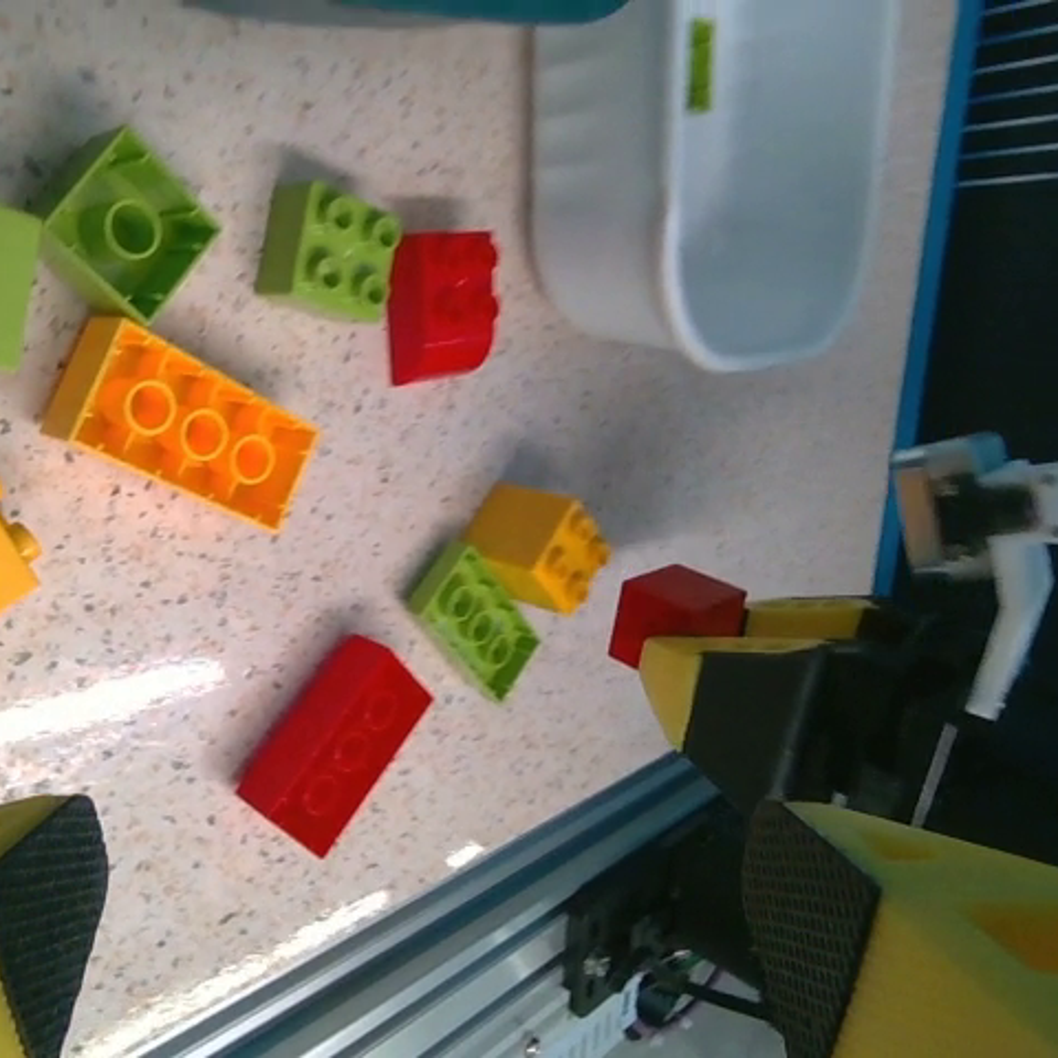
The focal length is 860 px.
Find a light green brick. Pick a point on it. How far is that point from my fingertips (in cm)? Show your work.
Where the fingertips would meet: pixel (423, 842), depth ≈ 9.3 cm
Light green brick: pixel (327, 258), depth ≈ 23.1 cm
Forward = object depth − fingertip depth = 23.1 − 9.3 = 13.8 cm
Right of the fingertips ≈ -2.4 cm
Down from the fingertips ≈ -10.6 cm
Distance = √(forward² + right² + down²) = √(13.8² + (-2.4)² + (-10.6)²) = 17.6 cm
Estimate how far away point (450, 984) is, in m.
0.370
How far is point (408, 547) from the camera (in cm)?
30.2
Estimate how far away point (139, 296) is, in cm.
20.2
